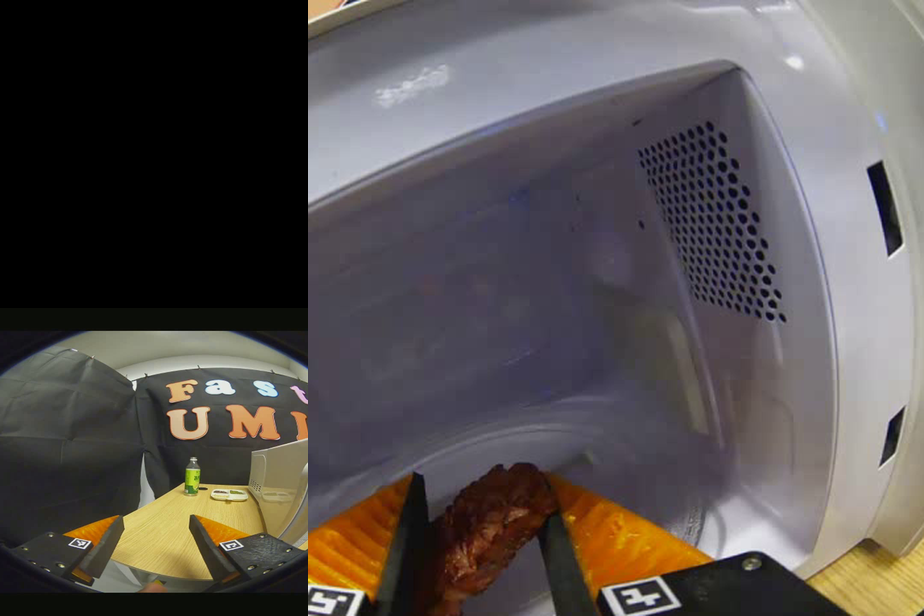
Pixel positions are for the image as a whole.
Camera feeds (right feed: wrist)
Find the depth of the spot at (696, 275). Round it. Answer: 14 centimeters
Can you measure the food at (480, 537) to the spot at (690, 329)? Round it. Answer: 11 centimeters
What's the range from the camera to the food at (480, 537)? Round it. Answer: 11 centimeters
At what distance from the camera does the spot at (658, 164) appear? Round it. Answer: 13 centimeters
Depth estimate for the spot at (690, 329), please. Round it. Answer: 17 centimeters
